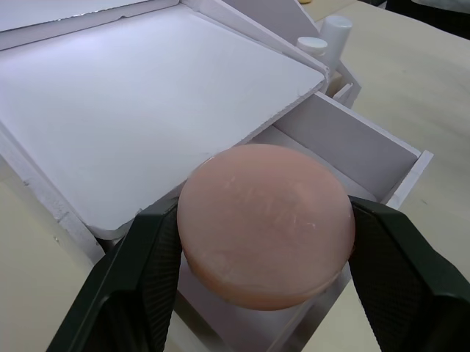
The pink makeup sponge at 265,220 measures 54 millimeters across.
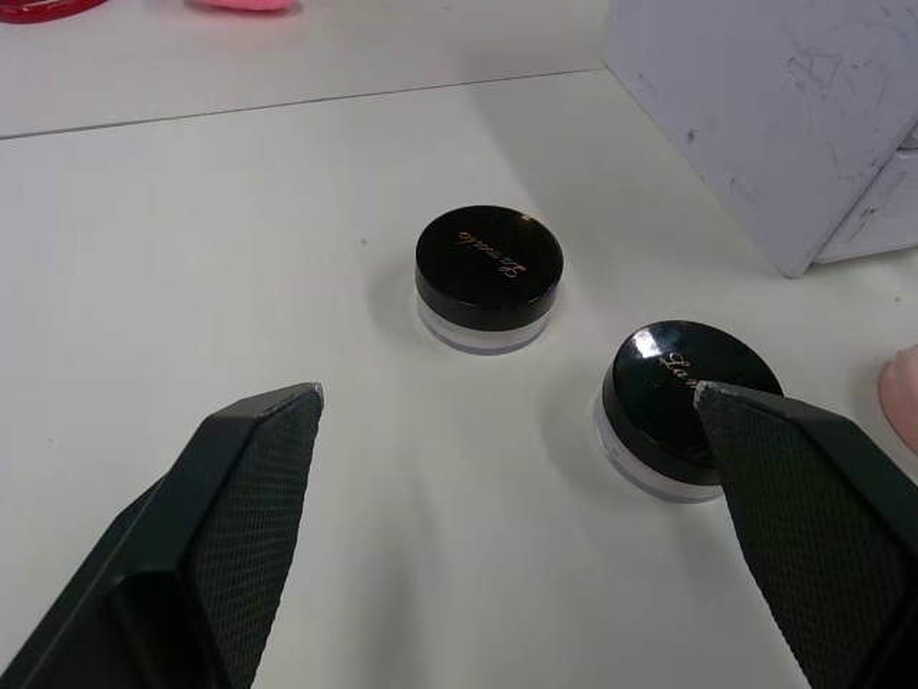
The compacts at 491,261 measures 50 millimeters across.
